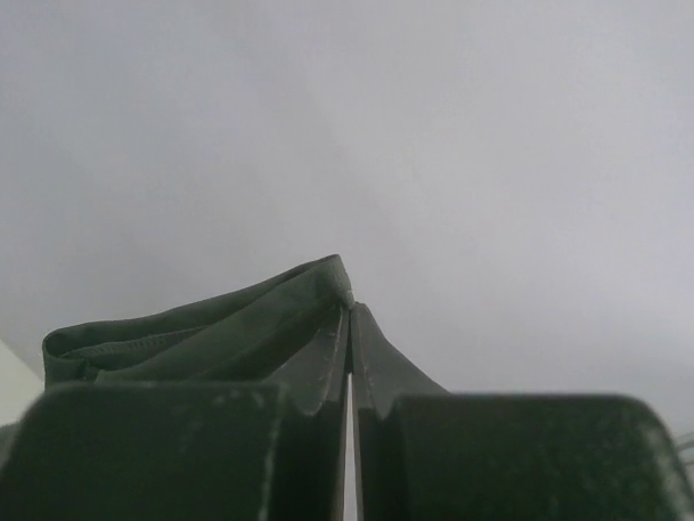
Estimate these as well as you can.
- Check if the point at x=245, y=283 is closer to camera than the point at x=447, y=113. True or false?
- False
- From where this photo was taken, how far away is the point at x=630, y=135?
- Approx. 481 mm
- Camera-wise, the point at x=587, y=32 or the point at x=119, y=212, which is closer?
- The point at x=587, y=32
- Report the depth value at the point at x=585, y=13.
- Approx. 445 mm
- depth from camera for the point at x=430, y=180
- Approx. 506 mm
- Please compute the straight-line distance between the point at x=119, y=212 and the point at x=430, y=180.
- Approx. 373 mm
